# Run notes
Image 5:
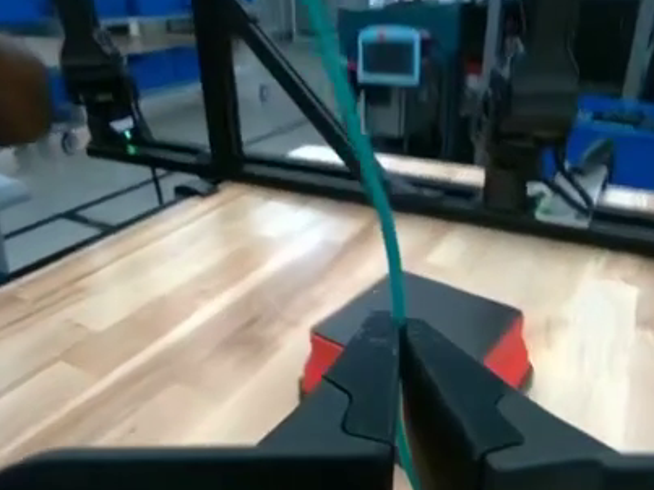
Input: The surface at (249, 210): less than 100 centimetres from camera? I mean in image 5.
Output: Yes
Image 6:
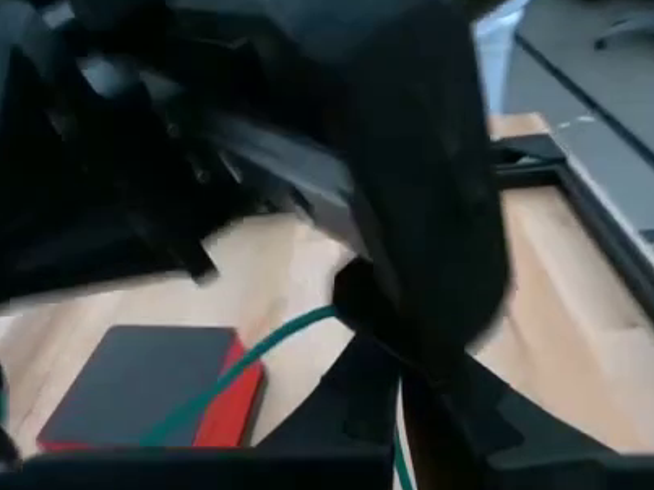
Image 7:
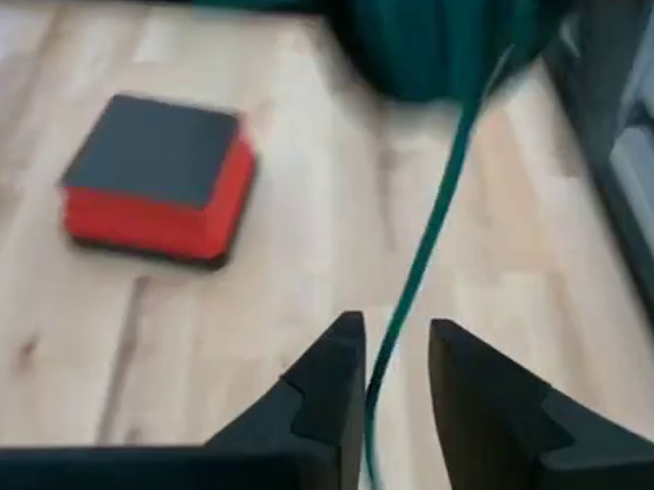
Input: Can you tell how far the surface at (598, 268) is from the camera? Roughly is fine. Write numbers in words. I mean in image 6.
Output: Forty-three centimetres
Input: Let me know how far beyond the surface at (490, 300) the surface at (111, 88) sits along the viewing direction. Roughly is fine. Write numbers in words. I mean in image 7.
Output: Nine centimetres
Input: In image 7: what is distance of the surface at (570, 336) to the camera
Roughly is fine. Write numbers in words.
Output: Thirty-six centimetres
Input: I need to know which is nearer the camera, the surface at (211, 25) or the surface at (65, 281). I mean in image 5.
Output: The surface at (65, 281)
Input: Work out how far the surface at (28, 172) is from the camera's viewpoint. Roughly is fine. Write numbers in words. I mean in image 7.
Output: Forty centimetres
